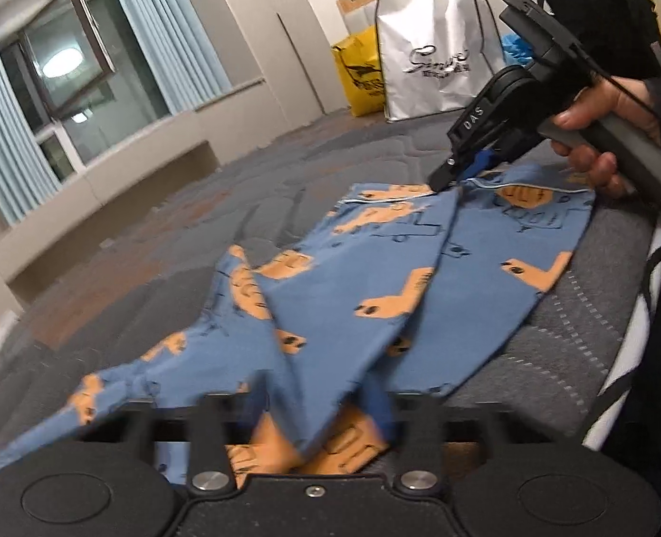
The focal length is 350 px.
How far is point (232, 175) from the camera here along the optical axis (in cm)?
105.5

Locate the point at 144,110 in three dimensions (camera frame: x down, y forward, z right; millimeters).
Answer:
(-1221, 2229, -1390)

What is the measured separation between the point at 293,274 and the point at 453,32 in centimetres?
68.9

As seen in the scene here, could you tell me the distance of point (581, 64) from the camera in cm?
16.3

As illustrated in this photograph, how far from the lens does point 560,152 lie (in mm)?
212

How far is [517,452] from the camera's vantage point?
6.2 centimetres

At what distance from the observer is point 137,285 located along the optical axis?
0.517 m

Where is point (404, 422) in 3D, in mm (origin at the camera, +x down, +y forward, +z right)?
(40, 86, 20)

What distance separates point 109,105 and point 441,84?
247.8cm

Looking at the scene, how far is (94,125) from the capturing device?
1986 mm

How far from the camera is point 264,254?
15.43 inches

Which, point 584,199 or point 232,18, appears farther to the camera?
point 232,18

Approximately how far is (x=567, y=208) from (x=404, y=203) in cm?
15.0

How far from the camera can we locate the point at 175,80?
1942mm

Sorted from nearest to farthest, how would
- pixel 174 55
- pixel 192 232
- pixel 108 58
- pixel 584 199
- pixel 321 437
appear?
pixel 321 437, pixel 584 199, pixel 192 232, pixel 108 58, pixel 174 55

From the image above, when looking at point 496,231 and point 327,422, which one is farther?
point 496,231

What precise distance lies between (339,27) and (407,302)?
2.275 m

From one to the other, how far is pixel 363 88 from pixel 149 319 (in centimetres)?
87.7

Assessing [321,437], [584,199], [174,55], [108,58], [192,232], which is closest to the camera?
[321,437]

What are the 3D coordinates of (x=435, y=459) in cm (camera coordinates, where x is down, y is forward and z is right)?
(4.0, 6.5, 2.3)

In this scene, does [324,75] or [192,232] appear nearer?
[192,232]

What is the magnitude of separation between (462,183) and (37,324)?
0.961 meters

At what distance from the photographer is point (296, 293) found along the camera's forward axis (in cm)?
25.0
